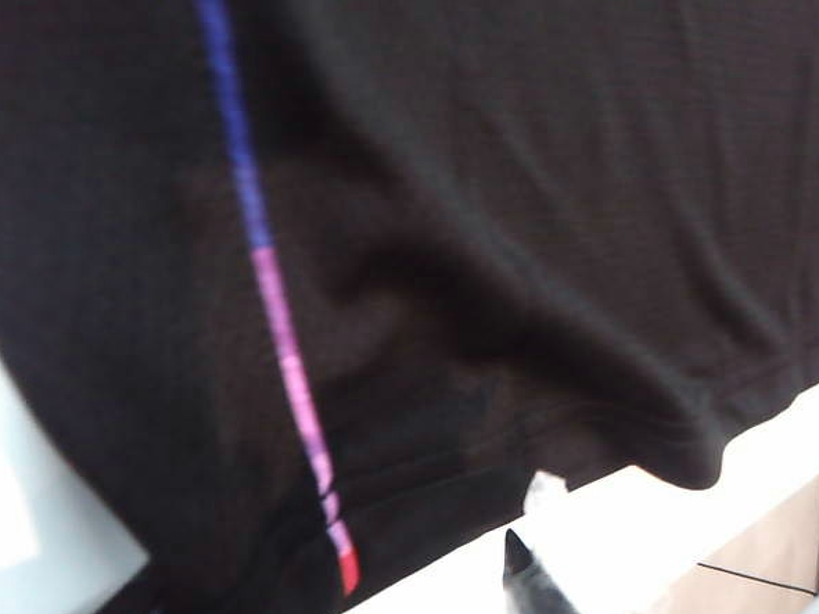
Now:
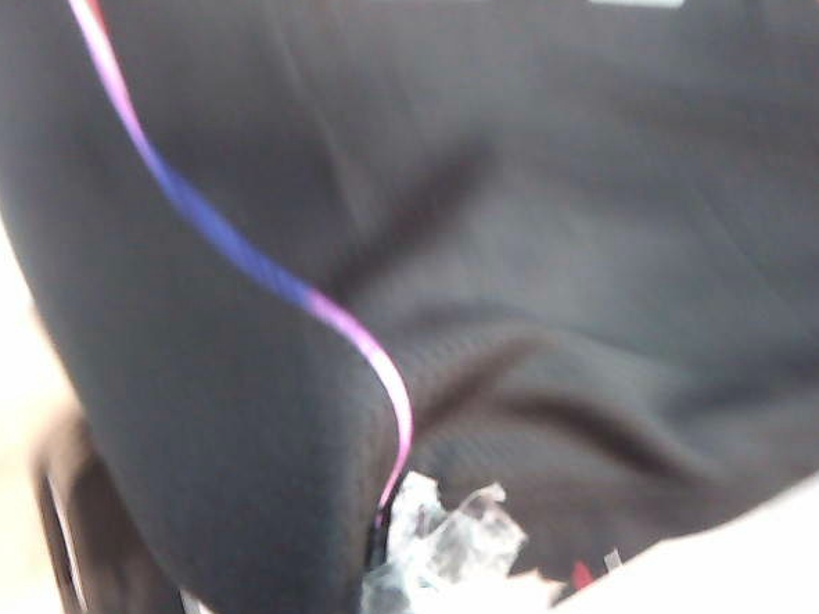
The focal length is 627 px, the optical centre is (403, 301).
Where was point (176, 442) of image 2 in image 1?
out of view
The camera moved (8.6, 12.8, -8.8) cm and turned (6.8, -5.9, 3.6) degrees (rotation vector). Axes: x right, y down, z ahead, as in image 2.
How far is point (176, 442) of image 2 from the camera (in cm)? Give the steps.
Same point in image 1: out of view, so can't triangulate
Depth ≈ 20.1 cm
